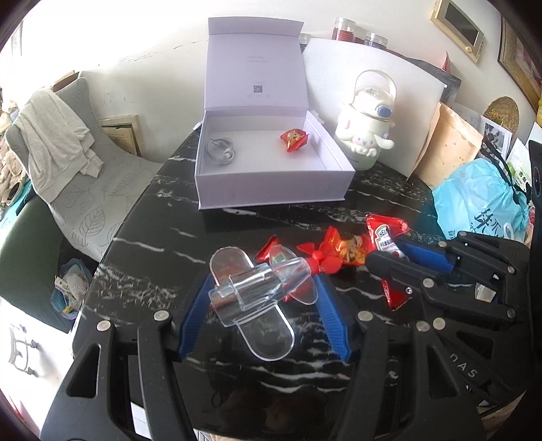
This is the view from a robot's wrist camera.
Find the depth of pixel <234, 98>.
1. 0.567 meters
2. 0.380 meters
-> 2
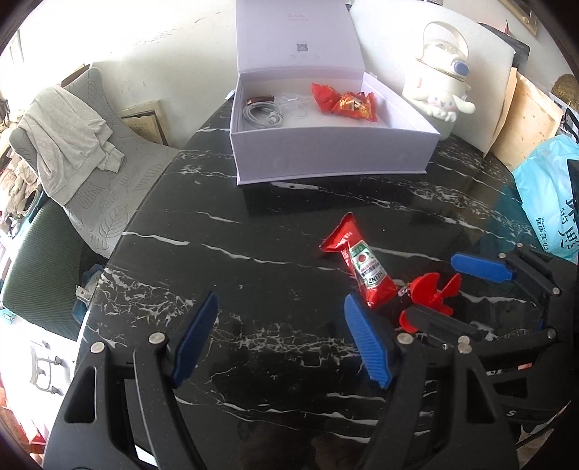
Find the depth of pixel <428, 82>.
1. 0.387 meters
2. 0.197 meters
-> 2
